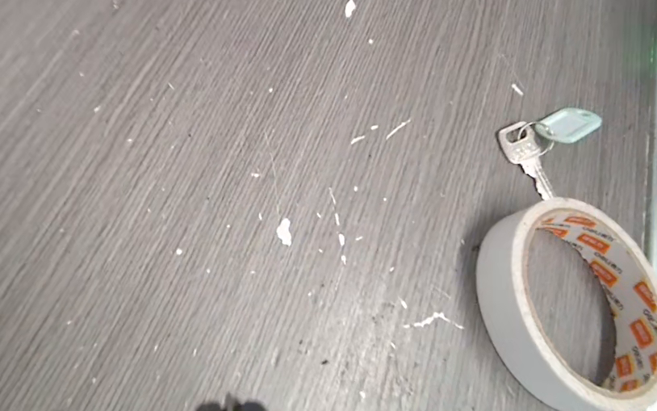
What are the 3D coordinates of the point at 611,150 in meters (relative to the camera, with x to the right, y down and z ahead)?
(0.165, -0.035, 0.366)

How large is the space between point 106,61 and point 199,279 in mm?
101

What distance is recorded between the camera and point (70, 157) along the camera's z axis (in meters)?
0.207

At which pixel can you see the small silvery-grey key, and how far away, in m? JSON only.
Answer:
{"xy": [525, 157], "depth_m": 0.328}

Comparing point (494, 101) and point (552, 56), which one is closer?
point (494, 101)

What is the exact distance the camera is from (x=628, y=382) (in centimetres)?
29.2

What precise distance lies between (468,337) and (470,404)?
26 mm

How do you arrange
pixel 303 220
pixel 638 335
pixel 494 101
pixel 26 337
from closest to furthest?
1. pixel 26 337
2. pixel 303 220
3. pixel 638 335
4. pixel 494 101

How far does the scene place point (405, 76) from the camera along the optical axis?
30.8 centimetres

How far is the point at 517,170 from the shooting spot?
324 mm

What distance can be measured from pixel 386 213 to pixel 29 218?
0.162 m

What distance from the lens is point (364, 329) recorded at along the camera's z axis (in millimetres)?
248

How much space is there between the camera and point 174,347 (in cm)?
20.6

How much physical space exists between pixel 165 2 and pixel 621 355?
0.910ft

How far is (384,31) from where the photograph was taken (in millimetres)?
313

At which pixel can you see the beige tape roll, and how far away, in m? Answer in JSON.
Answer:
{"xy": [501, 305], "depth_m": 0.270}

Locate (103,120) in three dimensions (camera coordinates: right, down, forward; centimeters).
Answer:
(-9.7, -3.4, 21.7)

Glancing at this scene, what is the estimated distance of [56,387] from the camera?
0.183 m

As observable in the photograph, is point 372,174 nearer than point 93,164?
No
